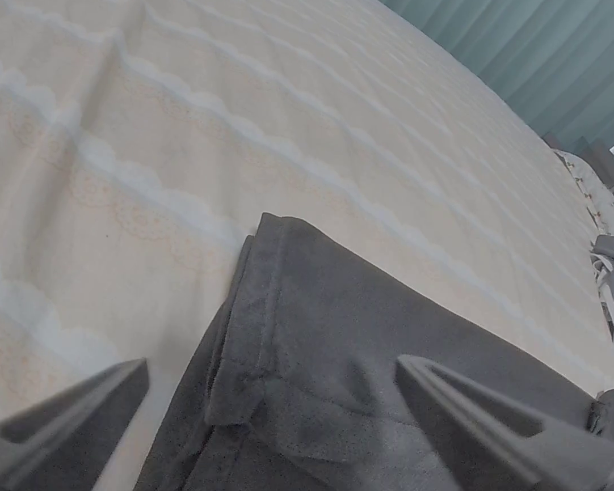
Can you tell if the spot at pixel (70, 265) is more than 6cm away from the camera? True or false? true
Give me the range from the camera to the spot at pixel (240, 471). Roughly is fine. It's about 9cm away.
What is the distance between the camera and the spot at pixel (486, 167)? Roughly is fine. 38cm from the camera.
